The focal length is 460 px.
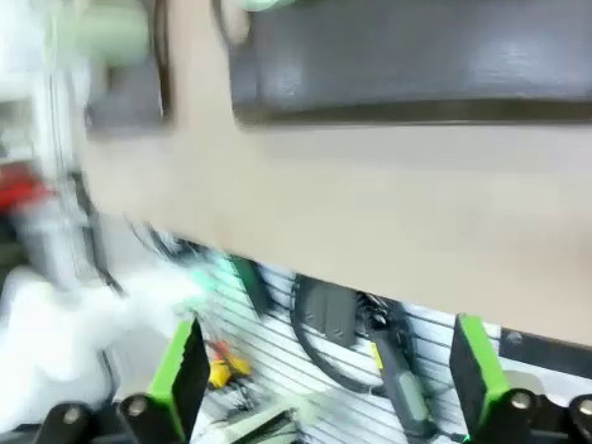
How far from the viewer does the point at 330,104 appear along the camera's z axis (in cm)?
41.1

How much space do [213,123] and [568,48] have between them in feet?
1.407

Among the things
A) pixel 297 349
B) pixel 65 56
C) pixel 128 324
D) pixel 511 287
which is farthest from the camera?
pixel 128 324

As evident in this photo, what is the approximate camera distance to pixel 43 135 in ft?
12.051

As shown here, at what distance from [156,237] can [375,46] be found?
0.810 metres

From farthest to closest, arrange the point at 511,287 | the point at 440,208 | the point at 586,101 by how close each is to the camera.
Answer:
the point at 440,208
the point at 511,287
the point at 586,101

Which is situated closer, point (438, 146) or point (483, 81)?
point (483, 81)

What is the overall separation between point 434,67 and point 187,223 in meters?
0.461

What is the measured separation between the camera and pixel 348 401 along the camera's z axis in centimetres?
72.0

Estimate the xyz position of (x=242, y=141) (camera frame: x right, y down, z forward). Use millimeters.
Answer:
(-64, -95, 530)

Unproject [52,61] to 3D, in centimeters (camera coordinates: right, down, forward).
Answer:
(-36.7, -23.5, 59.1)

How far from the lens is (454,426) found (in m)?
0.563

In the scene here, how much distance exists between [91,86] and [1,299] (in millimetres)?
3409

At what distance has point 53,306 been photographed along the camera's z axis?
0.809m

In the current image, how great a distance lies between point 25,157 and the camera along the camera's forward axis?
3577mm

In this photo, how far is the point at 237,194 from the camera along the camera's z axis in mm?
563

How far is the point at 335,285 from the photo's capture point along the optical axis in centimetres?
65.8

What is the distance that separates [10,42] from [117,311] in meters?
3.662

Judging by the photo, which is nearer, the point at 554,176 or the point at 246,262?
the point at 554,176

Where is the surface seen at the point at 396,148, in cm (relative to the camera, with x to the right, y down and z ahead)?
(8.4, -6.1, 37.5)

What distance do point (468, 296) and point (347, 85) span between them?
21.0cm

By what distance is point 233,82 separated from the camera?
48.4cm

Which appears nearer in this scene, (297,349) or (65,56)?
(65,56)
